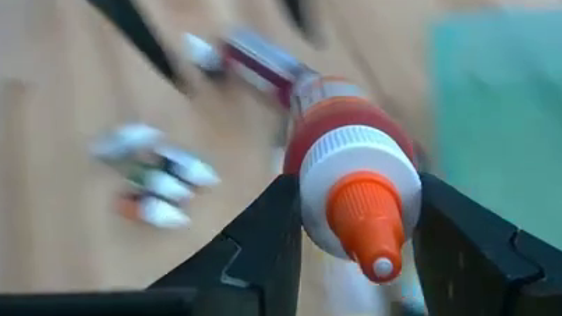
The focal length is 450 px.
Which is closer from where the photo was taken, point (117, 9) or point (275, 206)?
point (275, 206)

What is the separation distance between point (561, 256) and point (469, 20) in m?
0.239

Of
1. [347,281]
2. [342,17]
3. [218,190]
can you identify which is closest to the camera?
[347,281]

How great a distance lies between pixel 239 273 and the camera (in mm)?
65

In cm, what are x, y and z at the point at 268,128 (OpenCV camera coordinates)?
(-0.9, -2.3, 35.0)

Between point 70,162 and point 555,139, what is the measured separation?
366 millimetres

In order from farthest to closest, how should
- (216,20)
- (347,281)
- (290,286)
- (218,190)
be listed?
(216,20), (218,190), (347,281), (290,286)

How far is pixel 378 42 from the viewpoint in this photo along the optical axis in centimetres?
35.6

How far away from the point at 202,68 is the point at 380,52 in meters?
0.140

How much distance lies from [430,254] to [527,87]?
271mm

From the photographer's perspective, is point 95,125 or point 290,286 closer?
point 290,286

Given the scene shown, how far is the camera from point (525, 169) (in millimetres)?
291

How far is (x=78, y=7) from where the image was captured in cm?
44.8

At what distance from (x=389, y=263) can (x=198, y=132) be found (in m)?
0.297

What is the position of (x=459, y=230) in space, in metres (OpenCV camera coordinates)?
(0.032, 0.013, 0.079)

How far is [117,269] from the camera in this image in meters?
0.336

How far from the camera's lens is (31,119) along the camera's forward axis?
0.408 metres

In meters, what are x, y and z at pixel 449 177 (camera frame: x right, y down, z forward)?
(0.115, 0.013, 0.302)

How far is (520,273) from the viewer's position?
0.062 metres

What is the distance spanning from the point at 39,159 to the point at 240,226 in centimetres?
36.1

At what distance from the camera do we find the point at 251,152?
1.134 ft

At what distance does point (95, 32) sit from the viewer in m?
0.430
